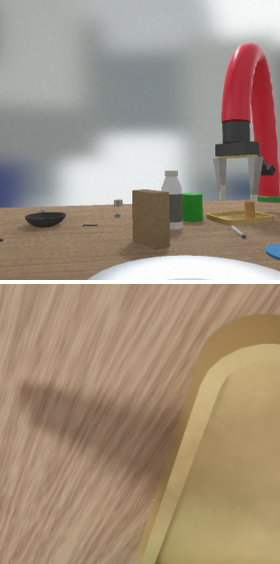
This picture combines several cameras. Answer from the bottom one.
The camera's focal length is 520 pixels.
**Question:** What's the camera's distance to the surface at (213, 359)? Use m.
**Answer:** about 0.127 meters

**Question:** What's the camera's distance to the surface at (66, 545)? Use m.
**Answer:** about 0.217 meters

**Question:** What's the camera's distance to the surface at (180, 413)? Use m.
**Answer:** about 0.156 meters

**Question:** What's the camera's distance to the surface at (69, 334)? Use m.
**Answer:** about 0.135 meters

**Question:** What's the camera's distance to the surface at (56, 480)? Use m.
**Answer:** about 0.183 meters

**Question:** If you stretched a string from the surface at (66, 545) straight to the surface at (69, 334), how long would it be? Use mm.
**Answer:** about 111 millimeters

